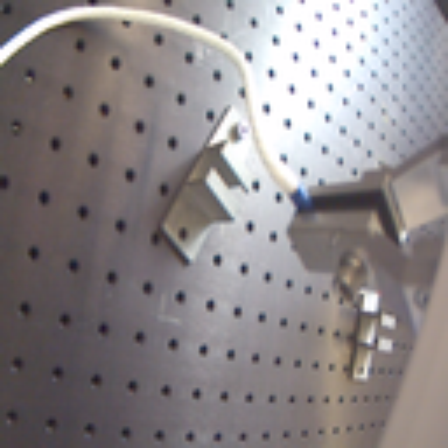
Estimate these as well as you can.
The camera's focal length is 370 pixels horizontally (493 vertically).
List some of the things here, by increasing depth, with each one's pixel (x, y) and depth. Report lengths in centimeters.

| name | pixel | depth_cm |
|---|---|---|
| silver metal bracket | [218, 176] | 22.8 |
| small metal block | [369, 327] | 36.0 |
| small metal block | [365, 355] | 36.0 |

